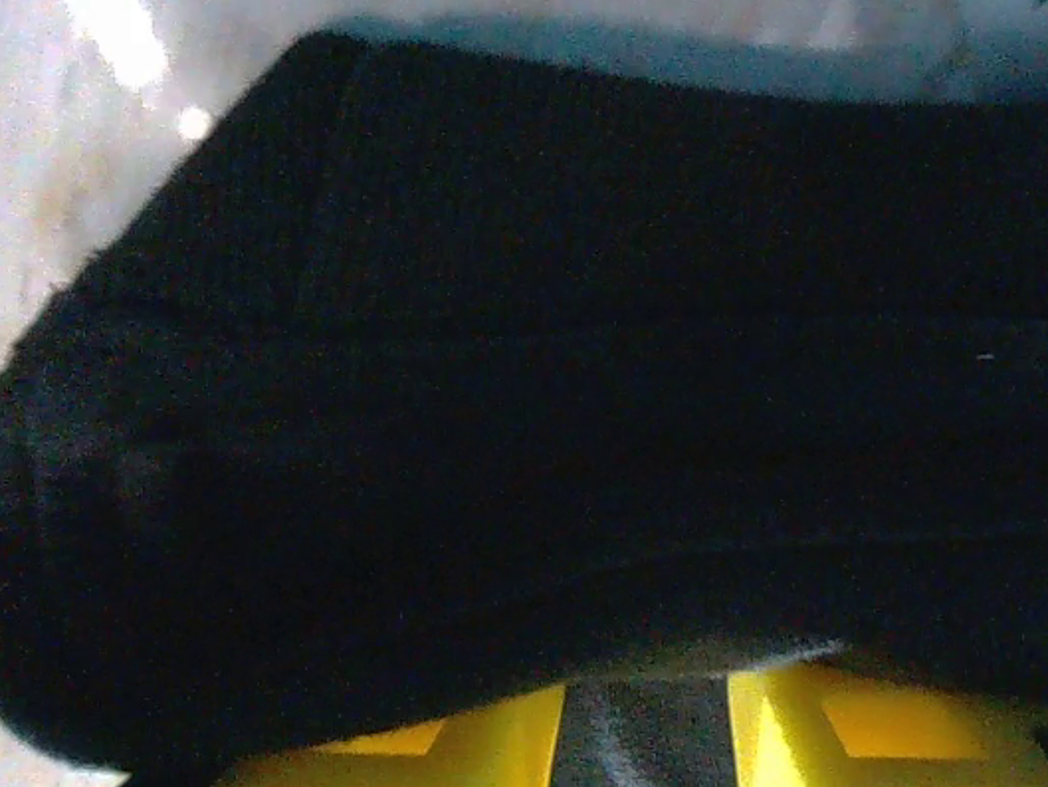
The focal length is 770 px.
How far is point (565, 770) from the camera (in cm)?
10.6
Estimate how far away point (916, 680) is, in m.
0.07
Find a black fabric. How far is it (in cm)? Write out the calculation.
Location: (492, 379)
Edges: (629, 82), (629, 671)
Span in pixels = 671 − 82 = 589 px
True span ≈ 5.2 cm
Distance = focal length × true span ÷ span in pixels = 770 × 5.2 ÷ 589 = 6.8 cm
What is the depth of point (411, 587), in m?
0.07
